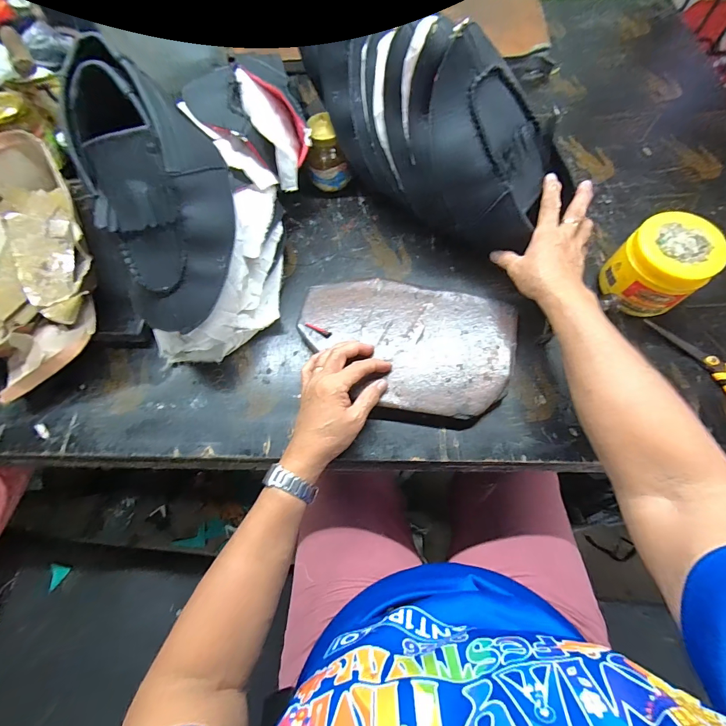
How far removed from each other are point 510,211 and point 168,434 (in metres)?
0.476

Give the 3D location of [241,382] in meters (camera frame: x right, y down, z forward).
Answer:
(-0.153, 0.024, 0.452)

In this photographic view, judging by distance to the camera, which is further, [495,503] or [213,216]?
[495,503]

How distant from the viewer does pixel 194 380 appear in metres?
0.453

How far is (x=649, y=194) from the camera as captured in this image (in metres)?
0.566

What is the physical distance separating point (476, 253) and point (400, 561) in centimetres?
43.2

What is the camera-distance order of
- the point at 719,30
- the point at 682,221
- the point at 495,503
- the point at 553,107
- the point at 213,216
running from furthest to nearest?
the point at 719,30 → the point at 553,107 → the point at 495,503 → the point at 682,221 → the point at 213,216

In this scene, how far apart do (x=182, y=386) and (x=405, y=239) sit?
0.369 m

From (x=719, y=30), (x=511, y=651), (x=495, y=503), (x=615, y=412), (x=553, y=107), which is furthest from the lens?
(x=719, y=30)

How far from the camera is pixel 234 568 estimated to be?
327mm

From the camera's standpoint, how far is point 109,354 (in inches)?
18.08

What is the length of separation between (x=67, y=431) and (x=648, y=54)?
3.860 ft

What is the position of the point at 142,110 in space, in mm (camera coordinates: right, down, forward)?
(-200, -229, 328)

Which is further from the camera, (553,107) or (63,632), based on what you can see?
(553,107)

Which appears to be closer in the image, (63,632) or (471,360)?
(471,360)

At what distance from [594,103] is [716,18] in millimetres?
1282

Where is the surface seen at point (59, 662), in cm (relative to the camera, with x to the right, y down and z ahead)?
(-46.5, 45.9, 55.2)

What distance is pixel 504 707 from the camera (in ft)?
0.656

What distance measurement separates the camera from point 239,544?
33.9cm

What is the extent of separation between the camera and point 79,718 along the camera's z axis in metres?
0.533

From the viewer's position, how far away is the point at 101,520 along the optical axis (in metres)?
1.063

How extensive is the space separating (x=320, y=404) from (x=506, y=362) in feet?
0.753

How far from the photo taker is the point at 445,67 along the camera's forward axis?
14.20 inches
